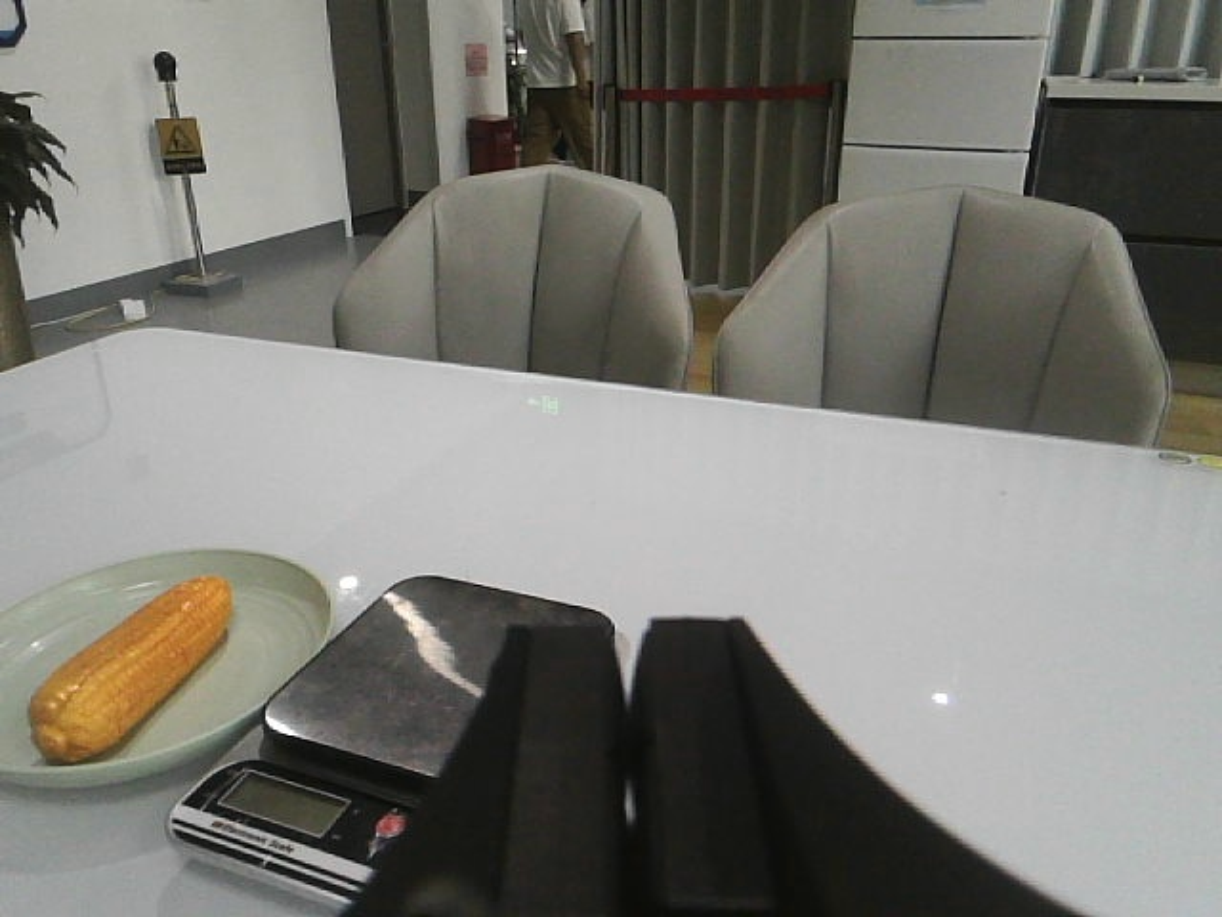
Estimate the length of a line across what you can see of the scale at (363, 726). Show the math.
True span ≈ 19.4 cm
Edges: (239, 871), (515, 593)
Span in the image = √((515 − 239)² + (871 − 593)²) = 392 px
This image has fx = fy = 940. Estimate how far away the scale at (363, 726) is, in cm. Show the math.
Distance from the camera = focal length × true span / span in the image = 940 × 19.4 / 392 = 46.5 cm
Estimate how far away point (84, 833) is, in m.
0.423
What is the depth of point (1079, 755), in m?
0.464
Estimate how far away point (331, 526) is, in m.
0.682
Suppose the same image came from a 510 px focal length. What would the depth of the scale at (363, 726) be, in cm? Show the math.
Distance from the camera = focal length × true span / span in the image = 510 × 19.4 / 392 = 25.2 cm
